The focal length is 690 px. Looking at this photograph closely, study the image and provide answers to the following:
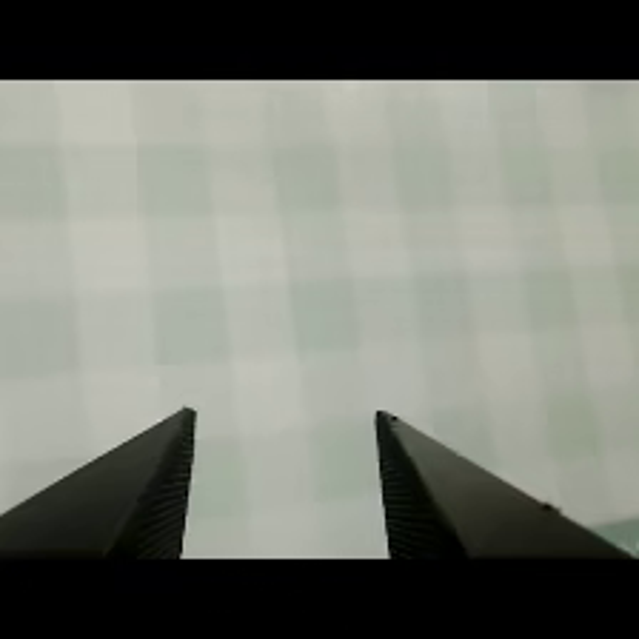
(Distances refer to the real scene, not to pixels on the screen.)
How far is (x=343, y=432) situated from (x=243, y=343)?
0.07 m

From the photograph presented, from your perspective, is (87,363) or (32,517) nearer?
(32,517)

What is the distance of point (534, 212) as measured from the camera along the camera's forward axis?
1.465ft

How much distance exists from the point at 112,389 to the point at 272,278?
0.349 ft

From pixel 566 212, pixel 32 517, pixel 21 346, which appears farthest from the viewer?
pixel 566 212

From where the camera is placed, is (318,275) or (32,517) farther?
(318,275)

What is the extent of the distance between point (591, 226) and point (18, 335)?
0.36 metres

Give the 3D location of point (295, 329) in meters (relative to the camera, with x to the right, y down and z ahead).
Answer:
(-0.001, -0.001, 0.385)

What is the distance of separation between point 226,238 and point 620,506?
11.61 inches

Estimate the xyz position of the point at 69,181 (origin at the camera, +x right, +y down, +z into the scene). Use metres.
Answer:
(-0.120, -0.079, 0.362)

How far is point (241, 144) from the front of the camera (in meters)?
0.39

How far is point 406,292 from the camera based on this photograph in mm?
410

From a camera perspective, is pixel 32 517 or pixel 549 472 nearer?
pixel 32 517

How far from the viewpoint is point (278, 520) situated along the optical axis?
36.5cm

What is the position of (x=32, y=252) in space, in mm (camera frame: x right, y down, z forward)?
(-136, -40, 351)

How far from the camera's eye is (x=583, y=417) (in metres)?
0.43

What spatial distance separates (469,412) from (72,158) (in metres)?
0.27

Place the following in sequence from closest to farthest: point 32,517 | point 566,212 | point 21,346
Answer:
point 32,517 → point 21,346 → point 566,212

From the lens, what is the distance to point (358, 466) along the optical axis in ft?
1.26

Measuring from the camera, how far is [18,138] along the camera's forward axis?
0.36m

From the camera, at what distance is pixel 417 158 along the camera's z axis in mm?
427

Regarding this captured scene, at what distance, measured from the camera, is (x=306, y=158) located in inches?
15.94

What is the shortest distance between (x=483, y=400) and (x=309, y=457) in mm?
115
